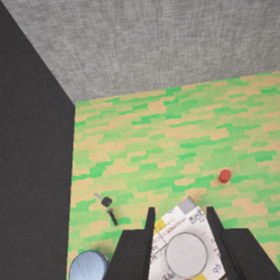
### What 3D move, in the hand's own frame, puts the fingertips on the bolt near x=112, y=216? No need to be exact.
I'd say 15 centimeters to the left, 17 centimeters down and 32 centimeters forward.

### side-to-side offset of the key near x=103, y=200 from fingertips
No need to be exact.
Roughly 18 centimeters to the left.

### If we only count the gripper's forward direction, how far is the cylinder near x=224, y=176 from the fingertips? No need to be exact.
Something like 35 centimeters.

